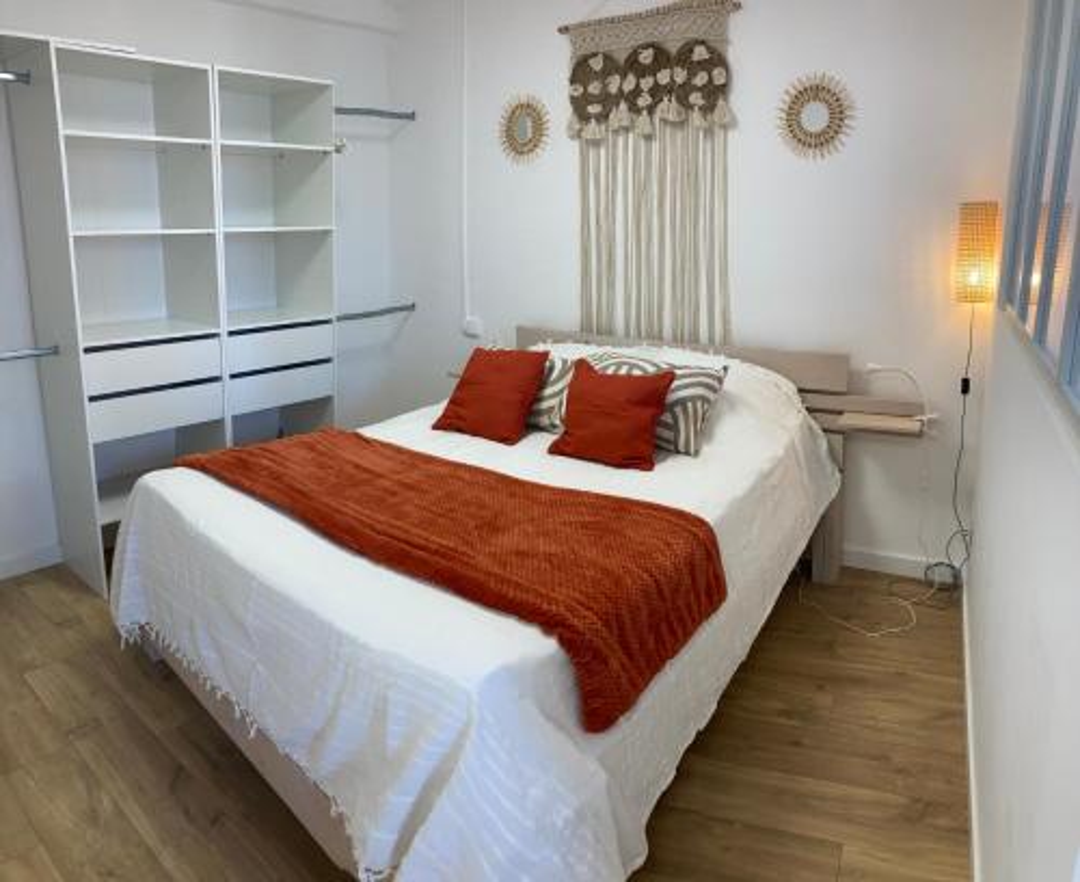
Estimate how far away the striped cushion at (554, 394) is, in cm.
328.3
